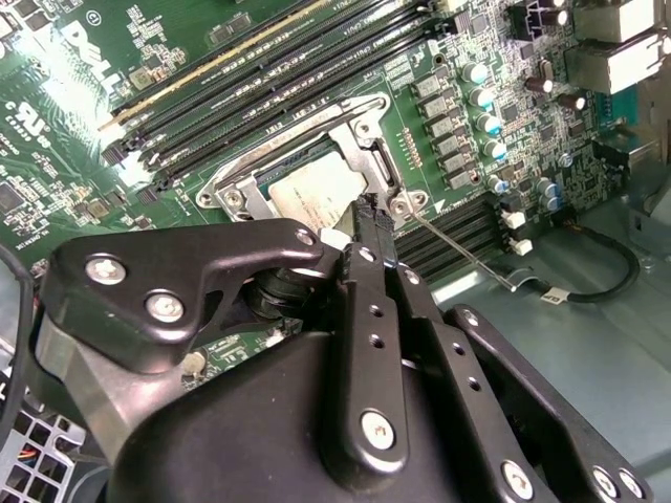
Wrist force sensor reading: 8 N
Q1. How far does the surface at (x=52, y=477) lie from the point of view of this shot? Report lengths in inches.
A1. 9.1

Q2. Can you tell if the surface at (x=594, y=252) is closer to the camera than the surface at (x=667, y=285)? Reply YES or NO.
A2. NO

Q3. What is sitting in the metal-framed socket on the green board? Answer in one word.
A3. CPU

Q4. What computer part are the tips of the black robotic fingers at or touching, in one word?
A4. Socket

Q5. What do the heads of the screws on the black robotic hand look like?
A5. They are round and silver with a small recess in the middle.

Q6. The thin lever at (x=458, y=247) — depth? Report lengths in inches.
A6. 7.8

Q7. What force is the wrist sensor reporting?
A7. 8 N

Q8. Let me know the depth of the surface at (x=643, y=85). Report lengths in inches.
A8. 7.6

